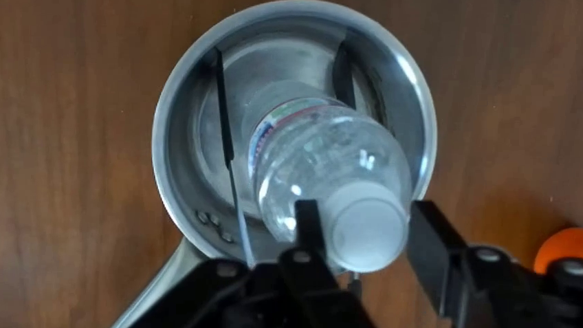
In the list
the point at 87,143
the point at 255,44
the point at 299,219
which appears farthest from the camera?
the point at 87,143

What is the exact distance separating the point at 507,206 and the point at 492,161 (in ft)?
0.126

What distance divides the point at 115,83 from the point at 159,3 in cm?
5.9

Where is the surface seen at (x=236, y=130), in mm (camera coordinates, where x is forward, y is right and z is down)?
(319, -35, -21)

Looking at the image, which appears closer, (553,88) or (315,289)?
(315,289)

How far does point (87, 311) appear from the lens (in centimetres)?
36.0

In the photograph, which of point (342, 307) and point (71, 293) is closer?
point (342, 307)

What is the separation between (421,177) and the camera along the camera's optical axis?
0.957ft

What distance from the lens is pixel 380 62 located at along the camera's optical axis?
29.1 centimetres

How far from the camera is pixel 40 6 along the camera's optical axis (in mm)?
313

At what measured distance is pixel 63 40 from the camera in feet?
1.046

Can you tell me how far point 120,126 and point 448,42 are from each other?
0.756 feet

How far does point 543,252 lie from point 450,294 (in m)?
0.294

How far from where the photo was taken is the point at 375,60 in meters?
0.293

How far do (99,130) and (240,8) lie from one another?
123mm

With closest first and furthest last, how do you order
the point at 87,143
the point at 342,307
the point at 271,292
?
the point at 342,307, the point at 271,292, the point at 87,143

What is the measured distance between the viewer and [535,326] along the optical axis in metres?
0.094

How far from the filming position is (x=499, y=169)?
0.379m

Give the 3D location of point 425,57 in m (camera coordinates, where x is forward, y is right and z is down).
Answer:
(0.353, 0.092, -0.073)

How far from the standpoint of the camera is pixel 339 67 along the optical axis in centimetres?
32.1

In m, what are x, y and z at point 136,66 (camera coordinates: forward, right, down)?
(0.328, -0.101, -0.064)

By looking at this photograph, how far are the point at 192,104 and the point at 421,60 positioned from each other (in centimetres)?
16.2
